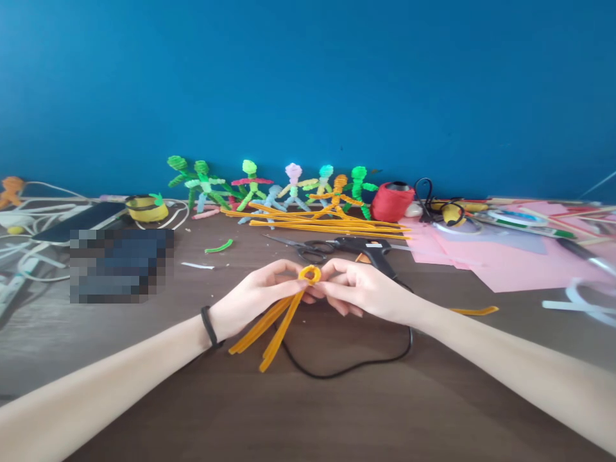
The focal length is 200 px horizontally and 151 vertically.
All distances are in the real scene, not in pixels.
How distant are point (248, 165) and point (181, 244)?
22.6 centimetres

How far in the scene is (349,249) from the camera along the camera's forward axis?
33.8 centimetres

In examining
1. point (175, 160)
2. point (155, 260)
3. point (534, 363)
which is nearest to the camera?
point (534, 363)

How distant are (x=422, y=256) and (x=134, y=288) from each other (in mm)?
446

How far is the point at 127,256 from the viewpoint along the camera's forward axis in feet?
0.942

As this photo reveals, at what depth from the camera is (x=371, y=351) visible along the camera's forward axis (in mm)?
215

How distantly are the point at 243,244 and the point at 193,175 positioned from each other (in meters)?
0.214

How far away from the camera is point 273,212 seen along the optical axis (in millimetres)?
414

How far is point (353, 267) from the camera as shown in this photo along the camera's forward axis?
0.226 metres

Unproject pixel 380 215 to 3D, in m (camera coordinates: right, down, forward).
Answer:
(0.146, -0.041, 0.419)

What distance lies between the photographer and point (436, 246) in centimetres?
36.9

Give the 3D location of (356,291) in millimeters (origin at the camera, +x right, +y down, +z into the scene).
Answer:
(49, 80, 207)

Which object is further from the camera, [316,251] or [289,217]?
[289,217]

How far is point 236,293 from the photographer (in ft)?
0.665

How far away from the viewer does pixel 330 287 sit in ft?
0.709

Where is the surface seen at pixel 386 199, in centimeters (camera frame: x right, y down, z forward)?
(14.6, -7.9, 39.2)

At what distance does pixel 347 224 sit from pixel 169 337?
33.4cm

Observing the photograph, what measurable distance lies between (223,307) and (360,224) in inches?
11.93

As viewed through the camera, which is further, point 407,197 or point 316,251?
point 407,197

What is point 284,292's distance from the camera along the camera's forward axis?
0.201 metres

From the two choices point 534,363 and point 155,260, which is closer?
point 534,363

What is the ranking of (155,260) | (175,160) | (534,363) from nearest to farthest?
1. (534,363)
2. (155,260)
3. (175,160)

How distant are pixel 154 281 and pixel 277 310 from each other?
0.703 feet
